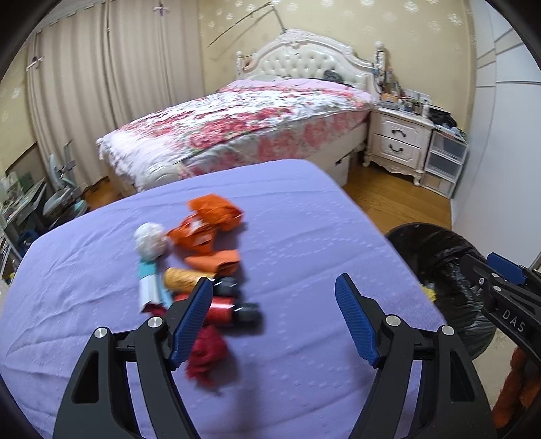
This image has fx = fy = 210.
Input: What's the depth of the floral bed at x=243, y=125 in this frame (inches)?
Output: Around 24.3 in.
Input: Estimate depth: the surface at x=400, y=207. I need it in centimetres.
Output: Around 122.0 cm.
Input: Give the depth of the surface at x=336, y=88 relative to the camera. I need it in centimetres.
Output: Around 130.2 cm.
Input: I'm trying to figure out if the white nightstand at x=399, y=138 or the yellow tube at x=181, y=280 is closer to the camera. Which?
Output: The yellow tube.
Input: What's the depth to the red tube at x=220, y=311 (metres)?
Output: Around 0.142 m.
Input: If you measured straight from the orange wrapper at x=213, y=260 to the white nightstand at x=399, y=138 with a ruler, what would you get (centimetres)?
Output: Around 168.1 cm.
